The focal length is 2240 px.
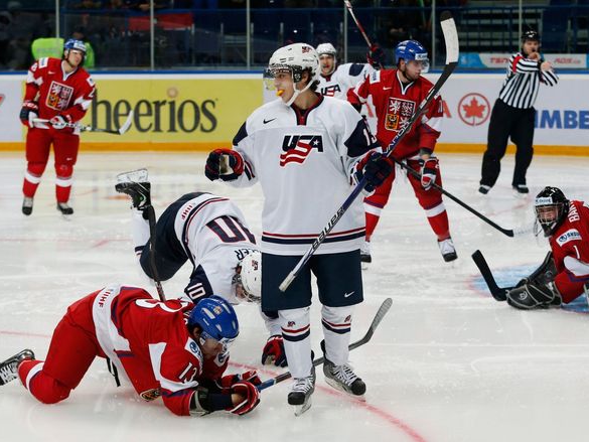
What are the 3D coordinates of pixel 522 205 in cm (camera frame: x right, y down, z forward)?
(165, -11, 1622)

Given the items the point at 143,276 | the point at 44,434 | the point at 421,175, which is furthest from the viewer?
the point at 421,175

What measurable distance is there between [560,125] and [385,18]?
2.38m

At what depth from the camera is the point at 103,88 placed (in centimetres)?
2364

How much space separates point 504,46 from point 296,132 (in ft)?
52.3

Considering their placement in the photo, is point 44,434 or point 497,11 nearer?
point 44,434

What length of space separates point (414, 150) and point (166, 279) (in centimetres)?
304

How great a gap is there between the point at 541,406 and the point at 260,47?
16.6 meters

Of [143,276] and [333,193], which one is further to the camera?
[143,276]

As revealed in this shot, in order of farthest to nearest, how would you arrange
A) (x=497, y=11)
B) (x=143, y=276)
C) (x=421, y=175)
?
1. (x=497, y=11)
2. (x=421, y=175)
3. (x=143, y=276)

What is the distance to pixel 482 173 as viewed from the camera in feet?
56.5

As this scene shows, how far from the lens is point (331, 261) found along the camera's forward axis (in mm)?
6946

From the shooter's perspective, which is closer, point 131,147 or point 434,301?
point 434,301

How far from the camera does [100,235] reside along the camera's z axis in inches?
541

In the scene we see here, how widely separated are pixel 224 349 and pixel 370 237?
555cm

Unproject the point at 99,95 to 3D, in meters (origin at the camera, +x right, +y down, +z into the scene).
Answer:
(-2.06, -1.33, 23.64)

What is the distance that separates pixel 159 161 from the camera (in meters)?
21.8

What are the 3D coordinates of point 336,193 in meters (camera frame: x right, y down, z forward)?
(0.13, -0.08, 6.92)

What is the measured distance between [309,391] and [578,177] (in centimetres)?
1208

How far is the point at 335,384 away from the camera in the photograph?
733cm

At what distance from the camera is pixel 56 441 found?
6.45 m

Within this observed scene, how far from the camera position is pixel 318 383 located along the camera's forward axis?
25.0ft

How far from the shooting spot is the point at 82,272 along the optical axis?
11467 millimetres
